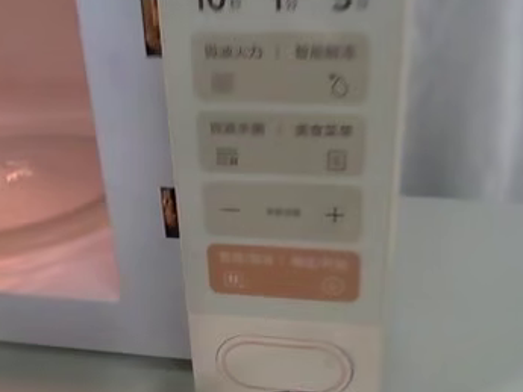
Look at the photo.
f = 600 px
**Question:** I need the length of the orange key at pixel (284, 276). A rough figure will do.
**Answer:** approximately 59 millimeters

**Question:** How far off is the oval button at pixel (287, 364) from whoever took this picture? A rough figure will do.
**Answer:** approximately 251 millimeters

